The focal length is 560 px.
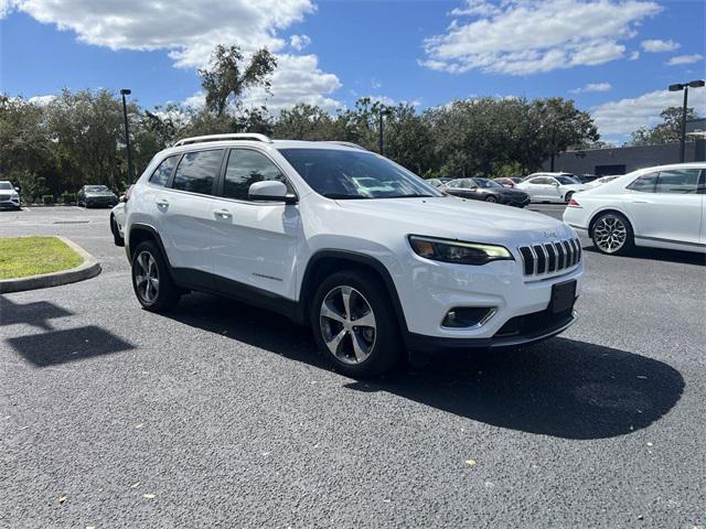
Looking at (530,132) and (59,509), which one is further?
(530,132)

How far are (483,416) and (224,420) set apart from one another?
158 cm

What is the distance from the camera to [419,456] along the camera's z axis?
9.71 feet

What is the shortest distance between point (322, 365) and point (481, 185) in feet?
77.6

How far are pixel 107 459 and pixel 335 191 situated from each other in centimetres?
244

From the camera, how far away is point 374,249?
3.73 metres

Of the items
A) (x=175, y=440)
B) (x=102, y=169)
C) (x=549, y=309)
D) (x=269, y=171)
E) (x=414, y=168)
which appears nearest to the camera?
(x=175, y=440)

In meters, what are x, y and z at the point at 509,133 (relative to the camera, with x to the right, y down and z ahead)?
(13.51, -11.32, 48.44)

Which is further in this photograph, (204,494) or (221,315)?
(221,315)

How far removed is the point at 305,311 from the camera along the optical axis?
4301 mm

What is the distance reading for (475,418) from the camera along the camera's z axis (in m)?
3.41

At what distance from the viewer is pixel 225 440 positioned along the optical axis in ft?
10.3

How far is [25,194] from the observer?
136 feet

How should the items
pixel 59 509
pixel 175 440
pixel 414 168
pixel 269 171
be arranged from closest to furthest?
1. pixel 59 509
2. pixel 175 440
3. pixel 269 171
4. pixel 414 168

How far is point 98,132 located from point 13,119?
940cm

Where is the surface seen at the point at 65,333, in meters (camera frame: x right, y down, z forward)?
(-2.66, 0.64, 5.18)

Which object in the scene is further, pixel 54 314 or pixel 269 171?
pixel 54 314

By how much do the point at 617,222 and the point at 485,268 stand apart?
7200 millimetres

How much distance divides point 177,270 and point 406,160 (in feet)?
160

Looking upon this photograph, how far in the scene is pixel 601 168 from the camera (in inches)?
2122

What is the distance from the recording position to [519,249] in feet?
11.6

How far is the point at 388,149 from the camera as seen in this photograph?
5178cm

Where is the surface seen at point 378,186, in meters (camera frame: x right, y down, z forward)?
(0.22, -0.65, 4.67)
